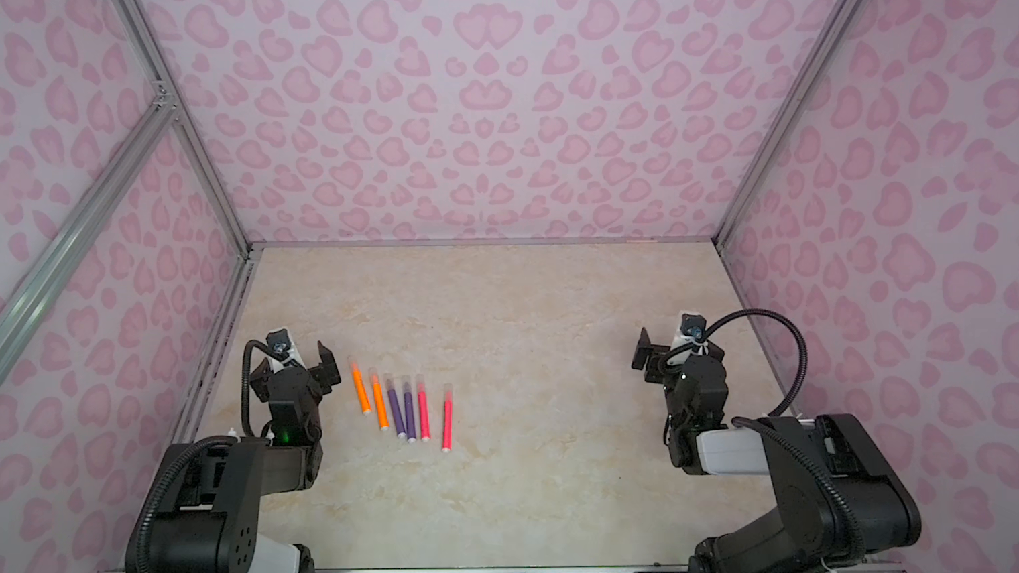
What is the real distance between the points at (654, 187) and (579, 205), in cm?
17.2
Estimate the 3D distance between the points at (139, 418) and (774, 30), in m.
1.320
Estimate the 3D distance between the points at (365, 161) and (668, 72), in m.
0.632
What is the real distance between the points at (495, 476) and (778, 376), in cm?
64.7
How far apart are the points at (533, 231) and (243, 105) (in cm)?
70.2
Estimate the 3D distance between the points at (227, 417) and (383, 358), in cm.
31.4
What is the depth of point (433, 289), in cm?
114.8
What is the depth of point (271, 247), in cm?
124.7
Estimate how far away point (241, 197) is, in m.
1.161
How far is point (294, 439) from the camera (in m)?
0.727
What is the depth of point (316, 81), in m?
0.957
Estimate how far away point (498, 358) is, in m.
1.026
